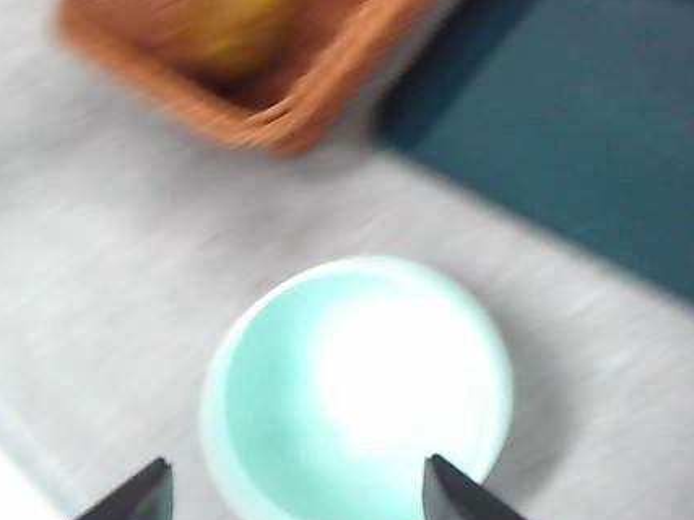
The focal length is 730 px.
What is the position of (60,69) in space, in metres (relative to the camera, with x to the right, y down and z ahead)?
(-0.194, -0.130, 0.496)

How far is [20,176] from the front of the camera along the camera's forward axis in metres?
0.462

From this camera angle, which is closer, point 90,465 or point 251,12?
point 90,465

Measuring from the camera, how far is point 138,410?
0.370m

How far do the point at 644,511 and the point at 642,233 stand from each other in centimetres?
12.3

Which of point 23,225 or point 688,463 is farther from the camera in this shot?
point 23,225

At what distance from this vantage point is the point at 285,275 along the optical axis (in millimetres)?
385

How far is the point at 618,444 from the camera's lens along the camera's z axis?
0.311 meters

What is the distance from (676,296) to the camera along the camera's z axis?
330mm

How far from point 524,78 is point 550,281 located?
11.6 cm

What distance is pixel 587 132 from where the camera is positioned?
0.375 meters

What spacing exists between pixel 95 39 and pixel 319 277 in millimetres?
204

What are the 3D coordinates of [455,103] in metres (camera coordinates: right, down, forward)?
(0.058, -0.083, 0.403)

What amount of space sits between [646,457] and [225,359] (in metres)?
0.179

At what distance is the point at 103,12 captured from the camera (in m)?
0.443

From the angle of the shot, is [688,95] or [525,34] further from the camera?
[525,34]

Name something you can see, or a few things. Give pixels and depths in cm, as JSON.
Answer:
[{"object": "yellowish fruit", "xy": [234, 15], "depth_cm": 40.0}]

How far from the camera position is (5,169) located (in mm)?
468
